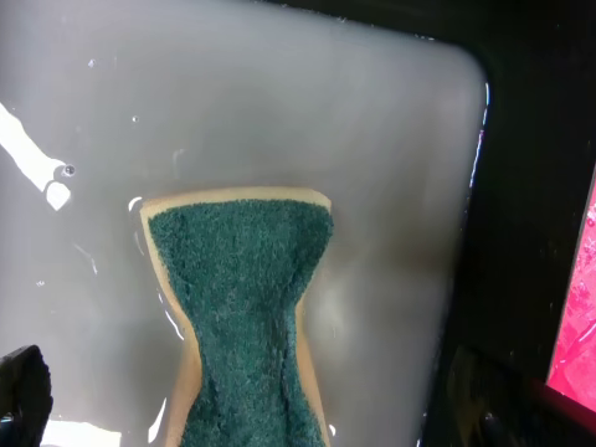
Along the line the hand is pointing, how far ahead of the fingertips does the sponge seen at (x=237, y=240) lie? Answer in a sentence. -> The forward distance from the fingertips along the gripper's pointing direction to the sponge seen at (x=237, y=240) is 1.0 inches.
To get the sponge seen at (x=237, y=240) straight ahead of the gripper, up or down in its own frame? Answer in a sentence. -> In the tool frame, the vertical direction toward the sponge seen at (x=237, y=240) is up.
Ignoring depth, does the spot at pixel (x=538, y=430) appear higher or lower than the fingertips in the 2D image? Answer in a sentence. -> The spot at pixel (x=538, y=430) is lower in the 2D image.
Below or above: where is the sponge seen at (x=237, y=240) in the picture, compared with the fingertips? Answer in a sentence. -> The sponge seen at (x=237, y=240) appears above the fingertips in the picture.
